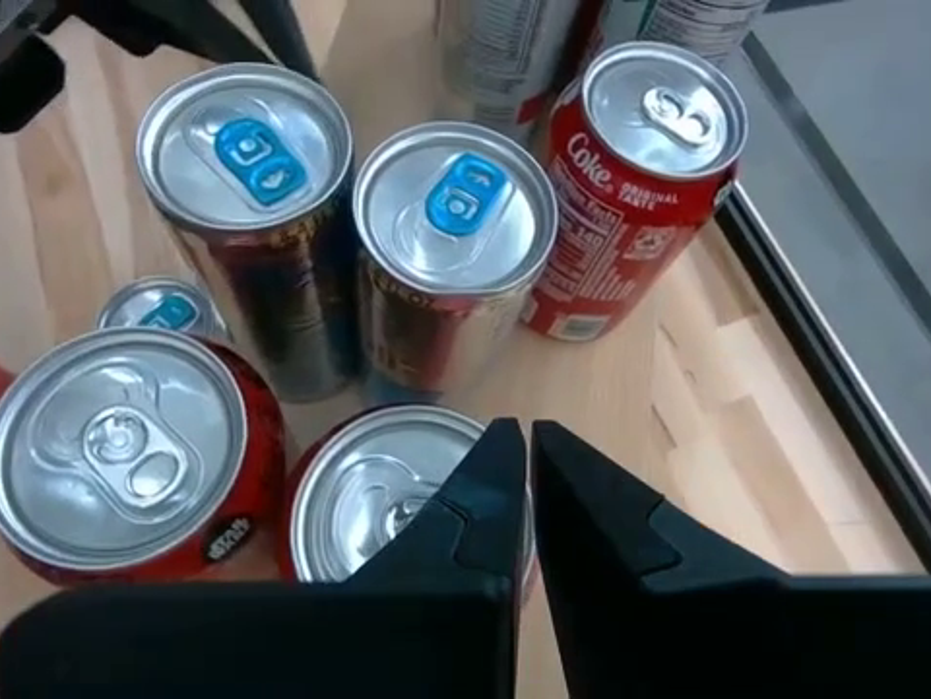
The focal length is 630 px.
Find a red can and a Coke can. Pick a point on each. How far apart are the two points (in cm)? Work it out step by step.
Red can: at (648, 117), depth ≈ 19.6 cm
Coke can: at (130, 476), depth ≈ 13.8 cm
Difference in the image plane ≈ 16.3 cm
Depth difference = 19.6 - 13.8 = 5.8 cm
Distance = √(difference in the image plane² + depth difference²) = √(16.3² + 5.8²) = 17.3 cm
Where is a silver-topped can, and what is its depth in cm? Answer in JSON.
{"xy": [243, 133], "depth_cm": 15.9}
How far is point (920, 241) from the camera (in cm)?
166.6
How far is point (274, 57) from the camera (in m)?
0.191
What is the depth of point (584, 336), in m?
0.287
